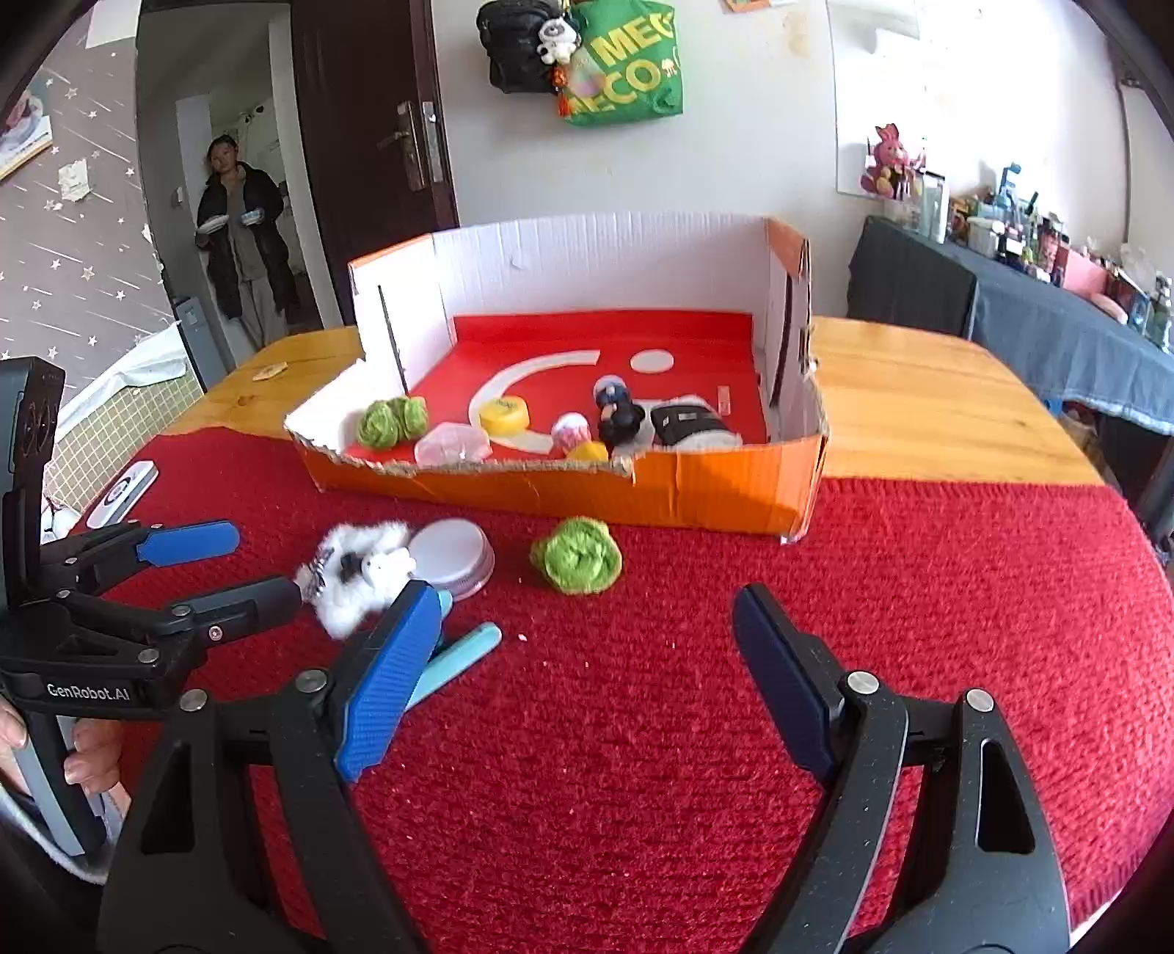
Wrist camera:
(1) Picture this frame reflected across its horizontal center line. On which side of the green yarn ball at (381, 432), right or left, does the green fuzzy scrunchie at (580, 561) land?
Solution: Right.
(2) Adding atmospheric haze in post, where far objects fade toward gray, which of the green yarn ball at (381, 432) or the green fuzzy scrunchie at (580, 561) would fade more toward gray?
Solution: The green yarn ball.
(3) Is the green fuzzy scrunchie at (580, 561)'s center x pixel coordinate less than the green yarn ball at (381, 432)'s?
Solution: No.
